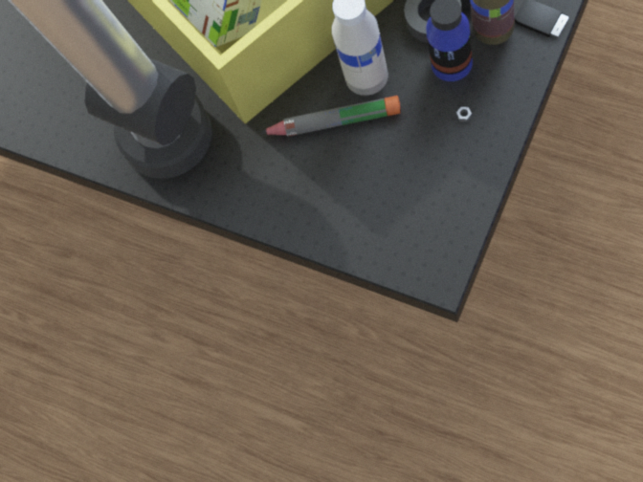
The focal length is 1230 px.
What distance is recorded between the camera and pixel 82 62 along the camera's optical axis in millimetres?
1064

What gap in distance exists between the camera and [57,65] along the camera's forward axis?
1.351 meters

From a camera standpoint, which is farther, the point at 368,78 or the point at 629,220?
the point at 629,220

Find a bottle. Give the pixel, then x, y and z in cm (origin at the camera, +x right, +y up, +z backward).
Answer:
(449,40), at (12.4, 19.5, -119.8)

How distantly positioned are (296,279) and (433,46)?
104.2 cm

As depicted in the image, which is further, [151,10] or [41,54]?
[41,54]

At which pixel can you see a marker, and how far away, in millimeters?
(336, 117), 1258 millimeters

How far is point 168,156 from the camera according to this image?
4.106ft

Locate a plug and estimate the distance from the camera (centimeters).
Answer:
(541, 18), 127.3 centimeters

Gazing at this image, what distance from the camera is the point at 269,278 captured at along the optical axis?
2220 mm

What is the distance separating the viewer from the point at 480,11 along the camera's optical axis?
122.4cm

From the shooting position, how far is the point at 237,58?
1.189 m

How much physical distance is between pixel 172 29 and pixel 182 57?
0.299 ft

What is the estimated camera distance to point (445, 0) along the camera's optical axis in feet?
3.886

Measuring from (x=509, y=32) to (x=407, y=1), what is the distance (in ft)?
0.368

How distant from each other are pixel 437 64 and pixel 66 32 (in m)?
0.403

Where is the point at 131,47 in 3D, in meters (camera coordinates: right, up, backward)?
(-0.170, 0.173, -1.104)

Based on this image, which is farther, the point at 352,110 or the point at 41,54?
the point at 41,54

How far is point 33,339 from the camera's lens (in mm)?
2249

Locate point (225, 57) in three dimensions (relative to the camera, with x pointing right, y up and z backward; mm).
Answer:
(-92, 176, -1183)
